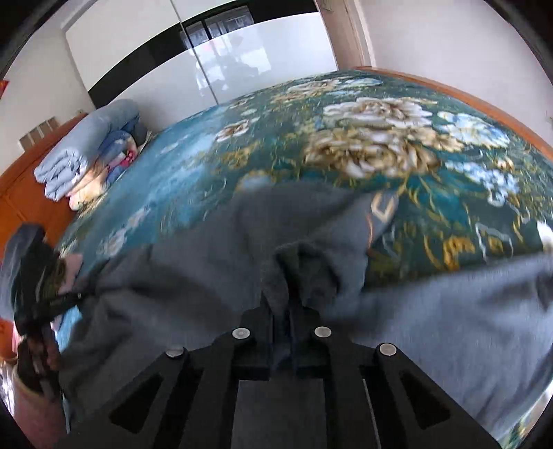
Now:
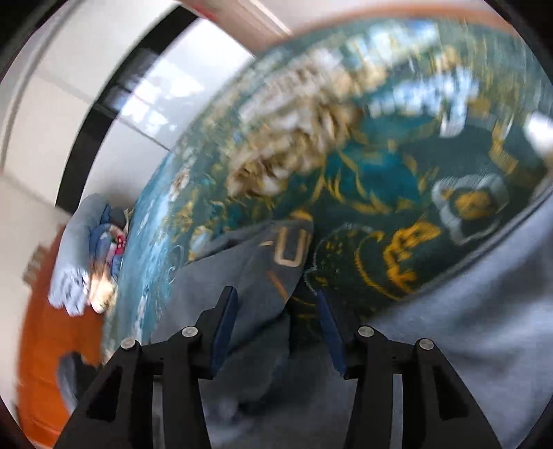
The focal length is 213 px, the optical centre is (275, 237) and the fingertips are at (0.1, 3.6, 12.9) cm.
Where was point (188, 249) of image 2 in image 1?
[237, 183]
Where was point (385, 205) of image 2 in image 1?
[447, 221]
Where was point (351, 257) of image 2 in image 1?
[421, 239]
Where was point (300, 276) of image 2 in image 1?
[380, 234]
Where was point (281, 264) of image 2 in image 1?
[374, 213]
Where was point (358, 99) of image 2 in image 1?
[439, 154]
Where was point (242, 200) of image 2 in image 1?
[322, 168]
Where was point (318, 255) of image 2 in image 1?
[396, 229]
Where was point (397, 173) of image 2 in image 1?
[459, 208]
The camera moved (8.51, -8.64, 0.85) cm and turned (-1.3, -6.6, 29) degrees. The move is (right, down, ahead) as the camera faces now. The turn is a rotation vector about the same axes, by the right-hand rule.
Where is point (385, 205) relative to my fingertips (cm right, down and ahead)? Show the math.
Match in image 1: (447, 221)
Lens distortion: too large to triangulate
Depth ≈ 13.7 cm
Right of the camera ≈ 7.9 cm
Down from the camera ≈ -2.3 cm
Offset = (right, down, depth) − fingertips = (7.9, -2.3, 13.7) − (0.1, 3.6, 12.9) = (7.8, -5.9, 0.8) cm
Would the fingertips close on that exact spot? no
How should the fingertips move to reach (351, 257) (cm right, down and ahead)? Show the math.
Match in image 1: (421, 239)
Lens distortion: too large to triangulate
Depth ≈ 14.1 cm
Right of the camera ≈ 5.3 cm
Down from the camera ≈ 1.4 cm
Offset = (right, down, depth) − fingertips = (5.3, 1.4, 14.1) − (0.1, 3.6, 12.9) = (5.2, -2.2, 1.2) cm
Would the fingertips close on that exact spot? no
